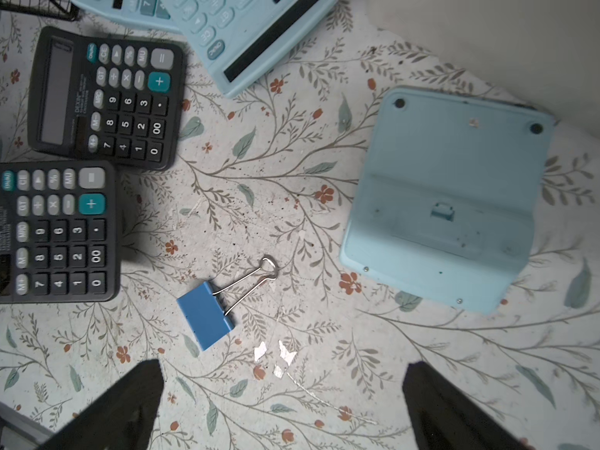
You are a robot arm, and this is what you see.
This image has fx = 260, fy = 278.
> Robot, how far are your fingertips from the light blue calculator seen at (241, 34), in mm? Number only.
249
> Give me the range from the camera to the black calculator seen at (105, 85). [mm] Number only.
266
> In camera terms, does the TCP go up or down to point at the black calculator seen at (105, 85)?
up
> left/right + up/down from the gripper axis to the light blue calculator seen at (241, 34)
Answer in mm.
left by 41, up by 127
